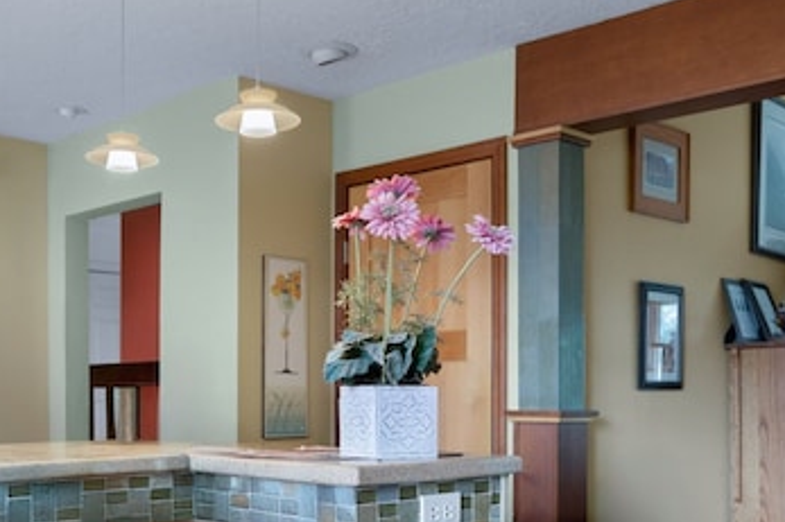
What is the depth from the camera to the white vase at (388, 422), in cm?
214.3
